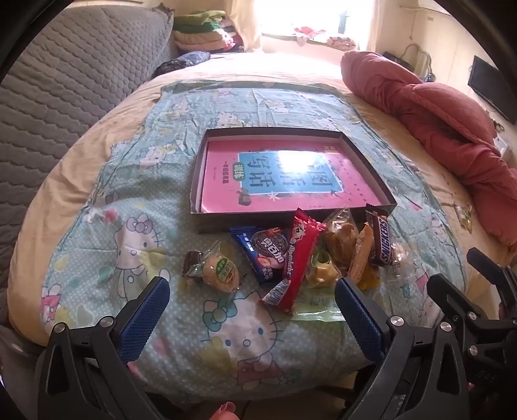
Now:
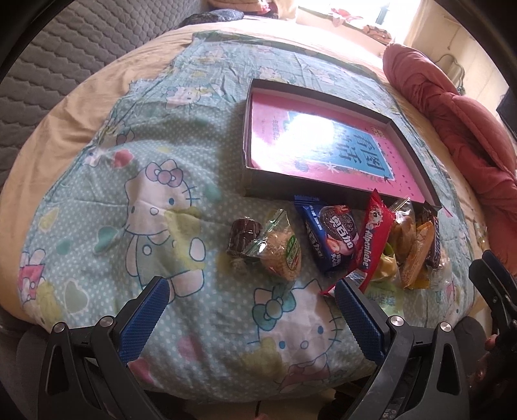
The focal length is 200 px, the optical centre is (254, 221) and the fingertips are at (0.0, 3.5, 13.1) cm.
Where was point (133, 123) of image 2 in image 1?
[116, 185]
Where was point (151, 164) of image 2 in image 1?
[130, 219]
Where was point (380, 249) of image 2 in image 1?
[305, 258]
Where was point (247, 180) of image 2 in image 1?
[195, 222]
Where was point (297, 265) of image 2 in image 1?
[233, 280]
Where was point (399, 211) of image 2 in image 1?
[336, 220]
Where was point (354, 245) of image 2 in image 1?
[285, 259]
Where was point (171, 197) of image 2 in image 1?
[145, 241]
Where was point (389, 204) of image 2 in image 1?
[324, 217]
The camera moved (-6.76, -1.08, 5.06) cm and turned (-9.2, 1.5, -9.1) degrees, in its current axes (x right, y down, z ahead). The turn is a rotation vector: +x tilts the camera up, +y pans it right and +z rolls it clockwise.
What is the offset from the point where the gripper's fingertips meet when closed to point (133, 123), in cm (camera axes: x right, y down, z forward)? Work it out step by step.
In image 1: (116, 185)
Lens distortion: too large to triangulate
Estimated depth ≈ 21.6 cm
Right of the camera ≈ -16.9 cm
Down from the camera ≈ -13.7 cm
Offset = (right, down, depth) - fingertips = (-16.9, -13.7, 21.6) - (0.0, 3.5, 13.1) = (-16.9, -17.2, 8.5) cm
Is that point where the fingertips would close? no
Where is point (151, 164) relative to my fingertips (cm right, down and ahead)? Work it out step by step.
In image 1: (130, 219)
Lens distortion: too large to triangulate
Estimated depth ≈ 17.8 cm
Right of the camera ≈ -10.5 cm
Down from the camera ≈ -5.8 cm
Offset = (right, down, depth) - fingertips = (-10.5, -5.8, 17.8) - (0.0, 3.5, 13.1) = (-10.5, -9.3, 4.7) cm
Is that point where the fingertips would close? no
